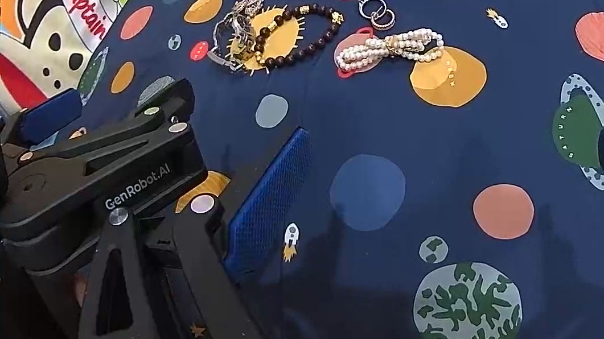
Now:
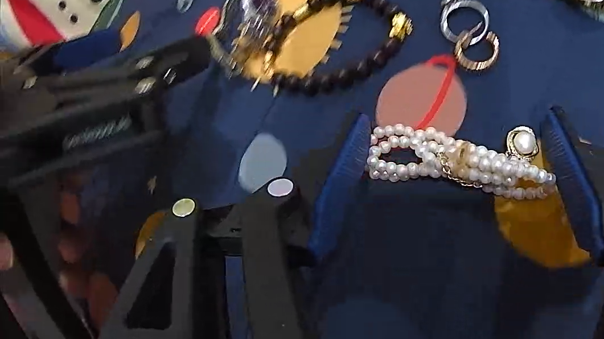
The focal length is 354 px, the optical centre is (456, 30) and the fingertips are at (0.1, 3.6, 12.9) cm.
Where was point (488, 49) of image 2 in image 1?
[388, 17]
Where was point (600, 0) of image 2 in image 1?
out of view
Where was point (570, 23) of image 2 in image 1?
out of view
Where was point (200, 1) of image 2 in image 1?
[188, 40]
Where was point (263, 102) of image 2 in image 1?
[261, 79]
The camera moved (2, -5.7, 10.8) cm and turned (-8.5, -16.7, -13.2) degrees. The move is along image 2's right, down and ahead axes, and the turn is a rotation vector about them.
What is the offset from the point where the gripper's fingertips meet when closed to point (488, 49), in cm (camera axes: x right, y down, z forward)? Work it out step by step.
Same point in image 1: (388, 17)
Lens distortion: small
Without the rotation = (388, 17) rotated by (8.5, 16.7, 13.2) degrees = (502, -39)
Disparity in y = -39 - 49 = -88 px
Pixels from centre = -39 - 30 = -69 px
Depth = (focal length · move down - pixels from centre · move ahead) / disparity = (354 · (-5.7) - (-69) · 10.8) / (-88) = (-2017.8 - (-745.2)) / (-88) = -1272.6 / (-88) = 14.5 cm
Right of the camera = (x - centre x) · depth / focal length = (488 - 456) · 14.5 / 354 = 1.3 cm
Down from the camera = (y - centre y) · depth / focal length = (49 - 30) · 14.5 / 354 = 0.8 cm
Offset = (right, down, depth) - fingertips = (1.3, 0.8, 14.5) - (0.1, 3.6, 12.9) = (1.2, -2.8, 1.6) cm
Would closing now pinch that exact spot? no
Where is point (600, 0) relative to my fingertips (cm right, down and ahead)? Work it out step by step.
Same point in image 1: out of view, so can't triangulate
Depth ≈ 13.9 cm
Right of the camera ≈ 6.0 cm
Down from the camera ≈ -1.3 cm
Offset = (right, down, depth) - fingertips = (6.0, -1.3, 13.9) - (0.1, 3.6, 12.9) = (5.9, -4.9, 1.0) cm
Would closing now pinch that exact spot? no
